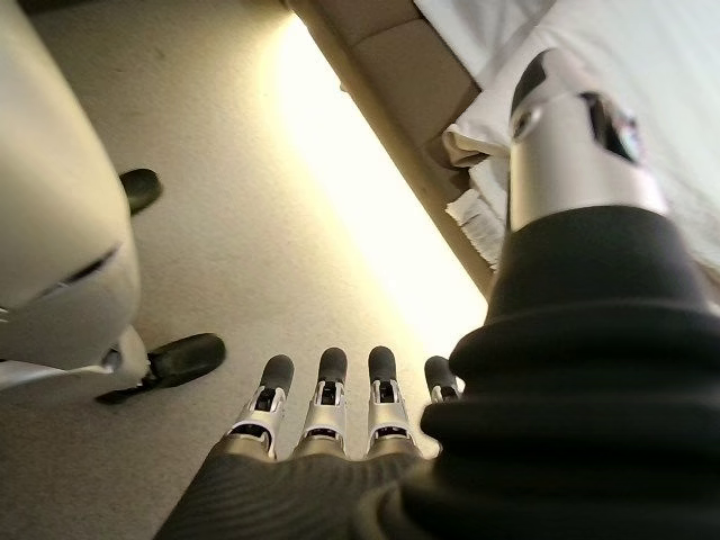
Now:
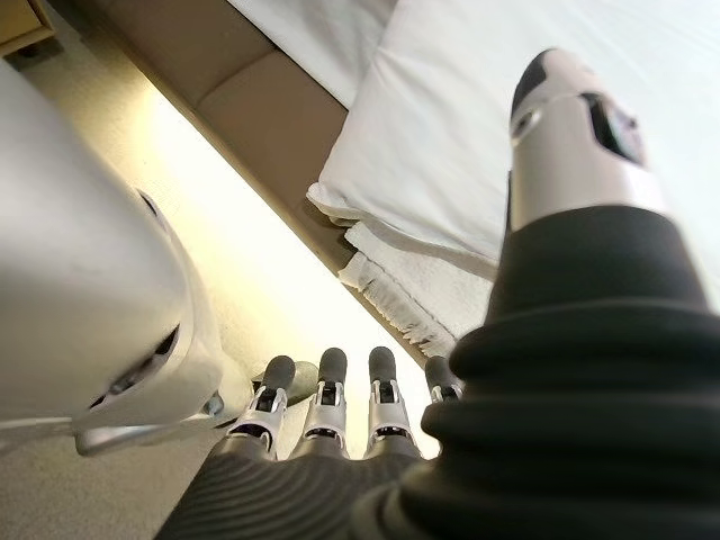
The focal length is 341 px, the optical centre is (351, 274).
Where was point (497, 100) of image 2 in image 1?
[636, 76]
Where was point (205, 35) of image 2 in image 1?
out of view
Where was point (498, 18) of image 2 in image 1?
[648, 22]
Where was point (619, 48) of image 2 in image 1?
out of view
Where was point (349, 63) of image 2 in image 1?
[487, 40]
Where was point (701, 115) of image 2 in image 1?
out of view
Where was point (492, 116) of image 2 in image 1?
[630, 86]
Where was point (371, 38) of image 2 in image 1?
[513, 24]
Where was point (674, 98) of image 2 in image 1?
out of view
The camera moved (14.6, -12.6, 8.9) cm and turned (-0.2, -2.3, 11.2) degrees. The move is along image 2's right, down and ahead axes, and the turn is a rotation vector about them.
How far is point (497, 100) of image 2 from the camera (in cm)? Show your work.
In image 1: (636, 76)
Lens distortion: small
With the camera's turn undone = (636, 76) rotated by (0.2, 2.3, -11.2) degrees = (614, 13)
Disparity in x = 614 - 497 = 117 px
Pixels from centre = 614 - 351 = 263 px
Depth = (focal length · move right - pixels from centre · move ahead) / disparity = (341 · 14.6 - 263 · 8.9) / 117 = (4978.6 - 2340.7) / 117 = 2637.9 / 117 = 22.5 cm
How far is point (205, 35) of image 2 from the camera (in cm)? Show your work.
In image 1: out of view, so can't triangulate
Depth by eye ≈ 41.2 cm
